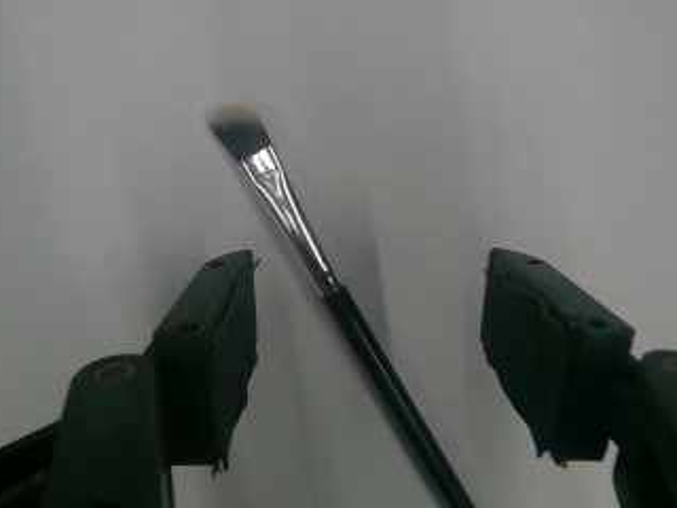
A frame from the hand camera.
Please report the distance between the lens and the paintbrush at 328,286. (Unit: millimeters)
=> 129 millimeters
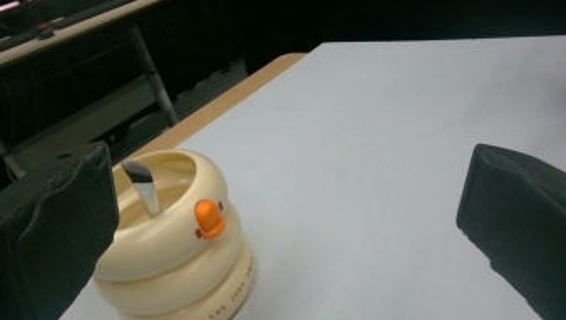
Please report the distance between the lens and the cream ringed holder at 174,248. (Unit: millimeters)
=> 191 millimeters
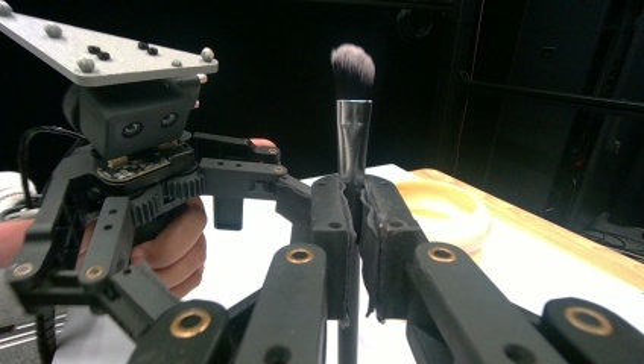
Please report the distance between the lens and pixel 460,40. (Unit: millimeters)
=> 1312 millimeters
